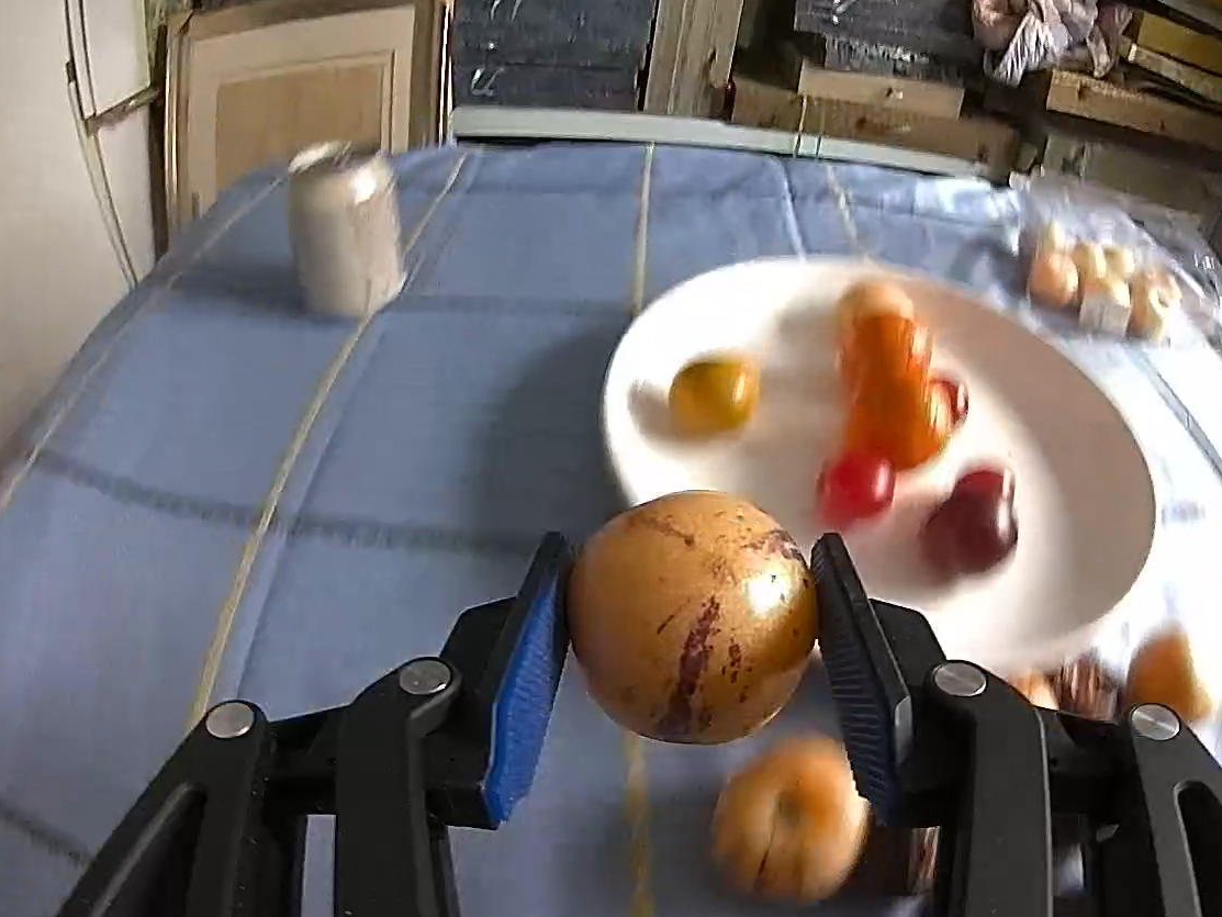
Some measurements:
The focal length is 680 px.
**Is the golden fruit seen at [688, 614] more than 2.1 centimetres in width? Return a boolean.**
true

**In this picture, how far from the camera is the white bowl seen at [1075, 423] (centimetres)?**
approximately 31.2 centimetres

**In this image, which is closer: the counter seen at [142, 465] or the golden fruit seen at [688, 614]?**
the golden fruit

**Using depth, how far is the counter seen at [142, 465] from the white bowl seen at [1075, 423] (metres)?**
approximately 0.467 metres

